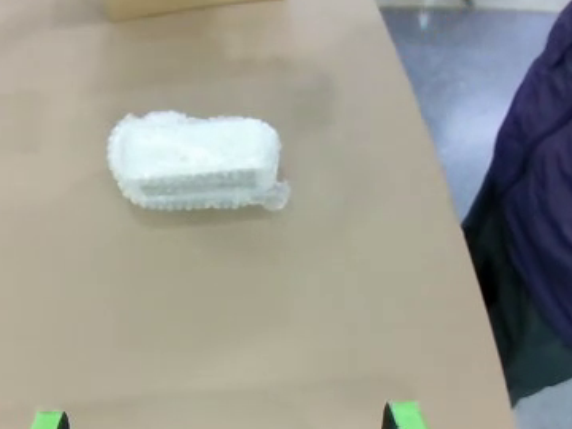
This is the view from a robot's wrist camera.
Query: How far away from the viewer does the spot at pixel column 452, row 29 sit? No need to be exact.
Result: Maybe 85 in.
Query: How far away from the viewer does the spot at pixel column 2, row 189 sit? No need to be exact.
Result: Maybe 23 in.
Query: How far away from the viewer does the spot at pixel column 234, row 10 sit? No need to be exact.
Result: Maybe 29 in.
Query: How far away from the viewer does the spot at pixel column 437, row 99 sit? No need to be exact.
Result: Maybe 76 in.
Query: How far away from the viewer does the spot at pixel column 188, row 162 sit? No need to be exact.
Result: Maybe 20 in.
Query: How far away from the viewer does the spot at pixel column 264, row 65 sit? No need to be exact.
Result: Maybe 27 in.
